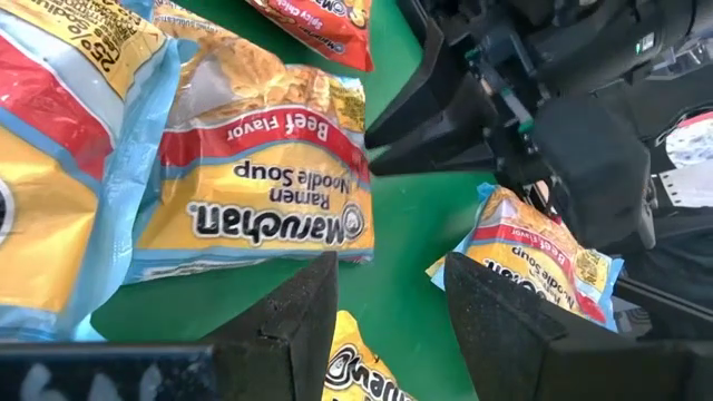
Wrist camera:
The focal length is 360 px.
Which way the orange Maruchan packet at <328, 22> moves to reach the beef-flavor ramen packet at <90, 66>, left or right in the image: left.
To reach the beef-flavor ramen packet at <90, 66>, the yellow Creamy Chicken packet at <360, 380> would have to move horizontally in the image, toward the left.
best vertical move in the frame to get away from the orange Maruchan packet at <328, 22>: down
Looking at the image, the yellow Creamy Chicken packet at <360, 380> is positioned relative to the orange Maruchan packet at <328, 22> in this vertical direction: down.
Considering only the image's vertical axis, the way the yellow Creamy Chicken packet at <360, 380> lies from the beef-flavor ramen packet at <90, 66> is down.
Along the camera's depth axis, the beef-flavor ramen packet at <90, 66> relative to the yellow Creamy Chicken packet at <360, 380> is closer.
